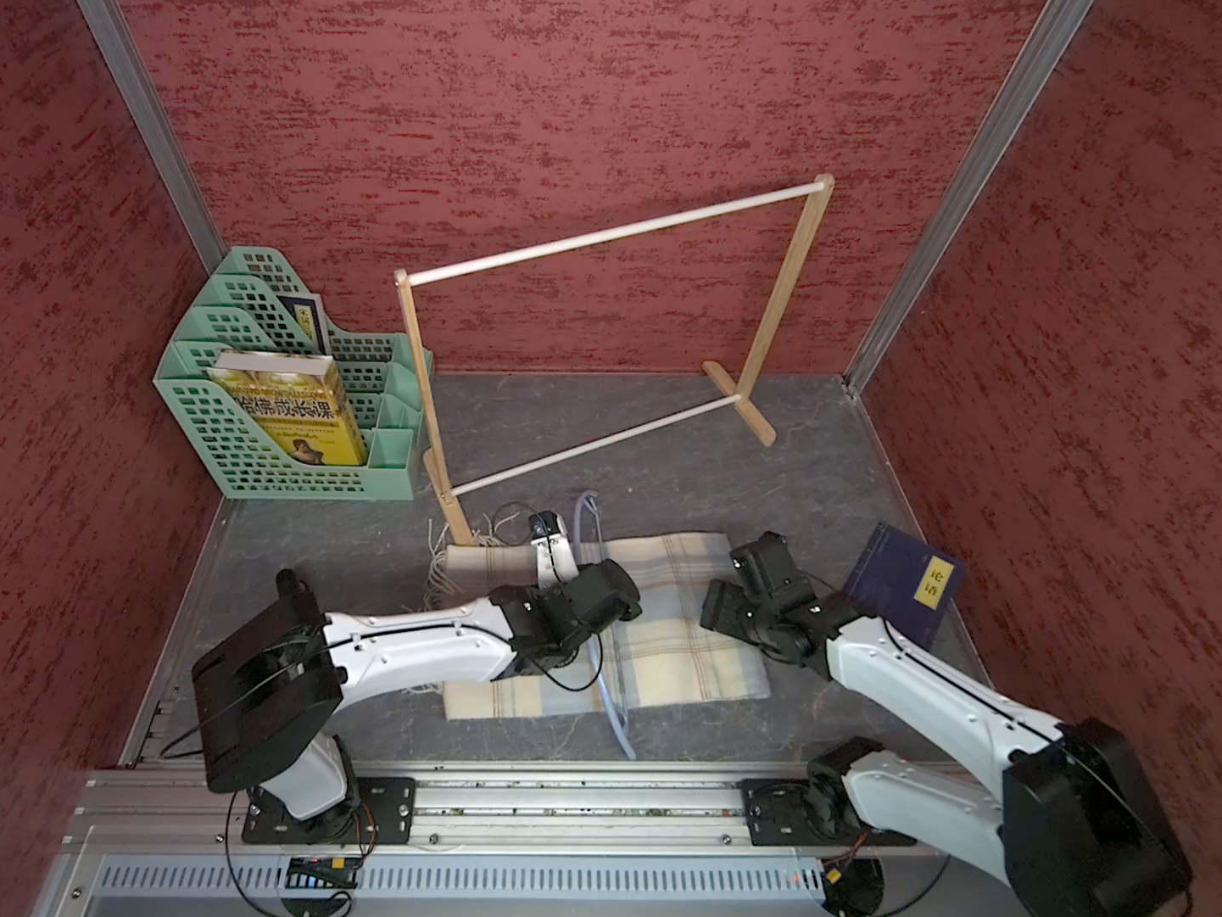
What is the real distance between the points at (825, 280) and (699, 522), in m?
0.495
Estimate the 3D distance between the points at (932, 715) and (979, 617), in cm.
55.6
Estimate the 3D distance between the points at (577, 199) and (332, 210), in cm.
39.5
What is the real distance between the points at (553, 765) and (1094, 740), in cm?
56.7
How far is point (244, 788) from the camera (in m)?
0.458
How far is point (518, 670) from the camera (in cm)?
59.3
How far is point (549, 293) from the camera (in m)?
1.115
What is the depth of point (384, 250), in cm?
105.2
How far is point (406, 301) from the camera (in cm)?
70.5
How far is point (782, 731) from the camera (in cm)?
82.4
